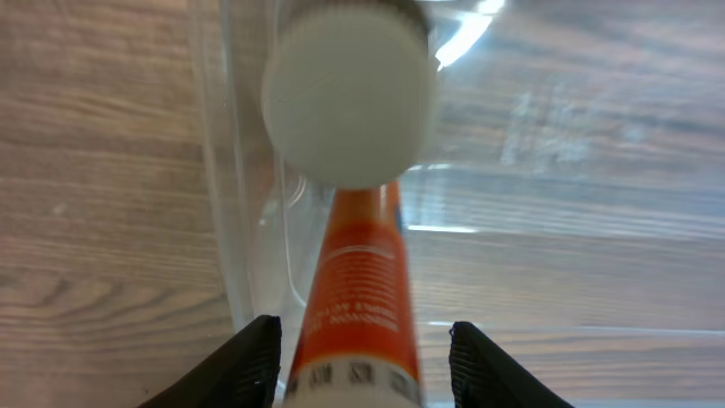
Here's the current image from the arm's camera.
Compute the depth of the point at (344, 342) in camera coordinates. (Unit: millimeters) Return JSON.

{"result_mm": 66}

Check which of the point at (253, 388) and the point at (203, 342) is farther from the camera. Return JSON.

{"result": "point at (203, 342)"}

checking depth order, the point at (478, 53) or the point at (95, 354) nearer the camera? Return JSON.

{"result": "point at (478, 53)"}

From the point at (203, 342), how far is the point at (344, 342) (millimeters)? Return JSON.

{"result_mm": 206}

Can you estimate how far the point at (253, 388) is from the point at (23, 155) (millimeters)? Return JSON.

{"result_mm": 193}

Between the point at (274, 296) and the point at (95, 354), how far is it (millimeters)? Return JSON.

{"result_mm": 134}

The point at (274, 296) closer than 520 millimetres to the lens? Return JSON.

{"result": true}

